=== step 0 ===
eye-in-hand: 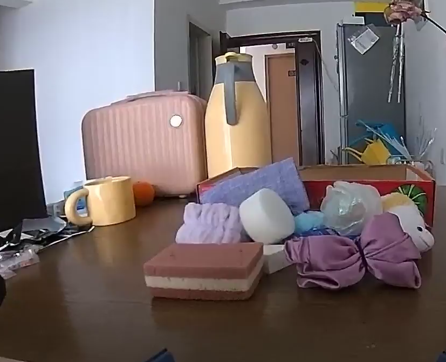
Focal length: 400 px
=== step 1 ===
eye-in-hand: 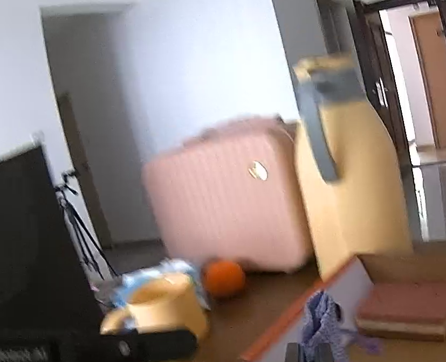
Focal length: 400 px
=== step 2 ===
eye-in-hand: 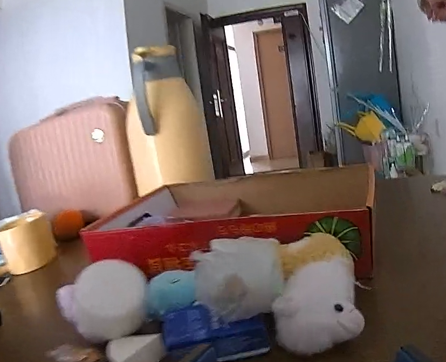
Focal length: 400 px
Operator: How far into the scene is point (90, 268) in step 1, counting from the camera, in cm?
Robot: ~270.6 cm
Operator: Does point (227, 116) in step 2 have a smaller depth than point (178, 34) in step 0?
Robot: no
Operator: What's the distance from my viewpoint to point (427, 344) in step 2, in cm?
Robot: ~23.9 cm
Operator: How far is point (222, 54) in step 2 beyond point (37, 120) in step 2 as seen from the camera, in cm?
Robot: ~158.3 cm
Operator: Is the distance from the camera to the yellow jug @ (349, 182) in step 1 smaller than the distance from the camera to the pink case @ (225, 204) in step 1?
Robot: yes
